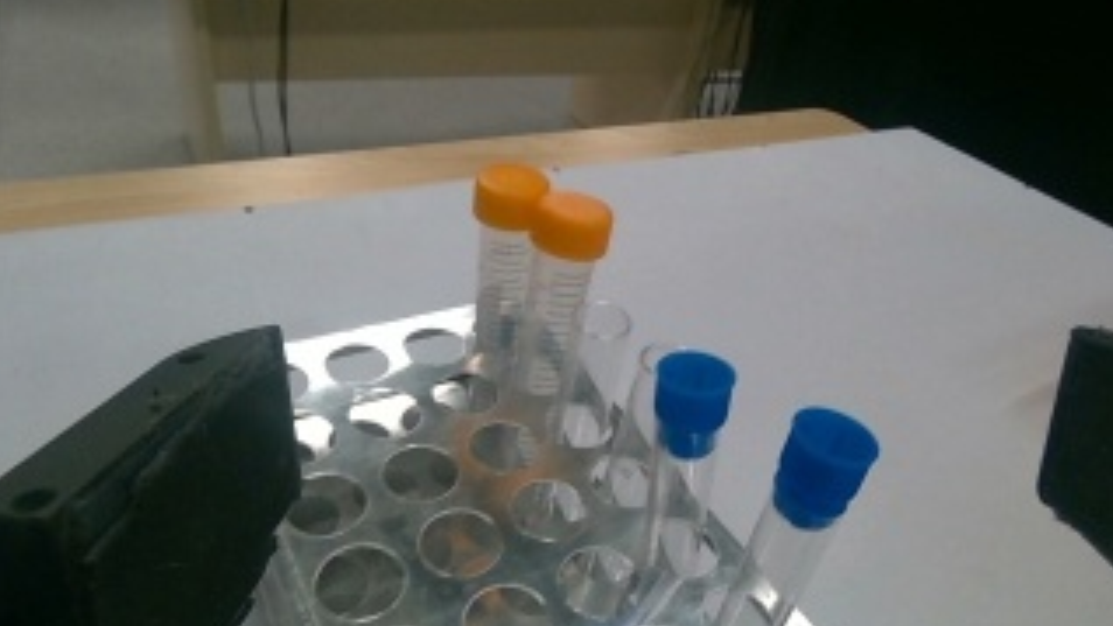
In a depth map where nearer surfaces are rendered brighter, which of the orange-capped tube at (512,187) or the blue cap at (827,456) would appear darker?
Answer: the orange-capped tube
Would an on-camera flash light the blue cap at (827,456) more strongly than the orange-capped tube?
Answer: yes
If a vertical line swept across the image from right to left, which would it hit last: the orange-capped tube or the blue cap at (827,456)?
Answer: the orange-capped tube
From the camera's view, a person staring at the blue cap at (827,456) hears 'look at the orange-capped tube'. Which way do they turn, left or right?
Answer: left
